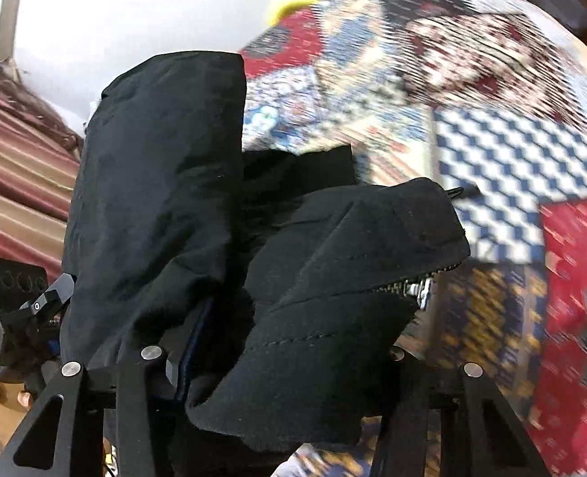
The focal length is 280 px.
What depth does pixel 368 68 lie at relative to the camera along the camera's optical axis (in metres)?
0.332

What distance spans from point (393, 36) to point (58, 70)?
207.0 centimetres

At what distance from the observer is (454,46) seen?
9.55 inches

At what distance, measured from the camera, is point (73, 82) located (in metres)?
1.227

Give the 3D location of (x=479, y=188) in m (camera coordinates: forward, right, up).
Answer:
(0.193, 0.157, 0.040)

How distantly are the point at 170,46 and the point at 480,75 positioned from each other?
1.490m

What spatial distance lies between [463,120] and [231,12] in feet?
4.195

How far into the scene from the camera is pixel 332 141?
11.74 inches

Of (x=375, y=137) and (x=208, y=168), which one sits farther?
(x=375, y=137)

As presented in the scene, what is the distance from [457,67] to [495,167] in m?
0.158

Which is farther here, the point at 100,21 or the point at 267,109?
the point at 100,21

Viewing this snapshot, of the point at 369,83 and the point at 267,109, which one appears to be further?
the point at 267,109

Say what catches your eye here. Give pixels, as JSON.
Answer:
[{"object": "bedspread", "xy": [526, 184]}]

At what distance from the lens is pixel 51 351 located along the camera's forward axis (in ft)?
0.568

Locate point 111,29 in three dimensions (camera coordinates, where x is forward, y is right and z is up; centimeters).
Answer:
(94.4, -95.6, 114.2)

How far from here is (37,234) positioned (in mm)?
1180

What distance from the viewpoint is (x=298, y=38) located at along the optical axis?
46.9 centimetres

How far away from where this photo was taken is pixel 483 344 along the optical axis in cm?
14.4
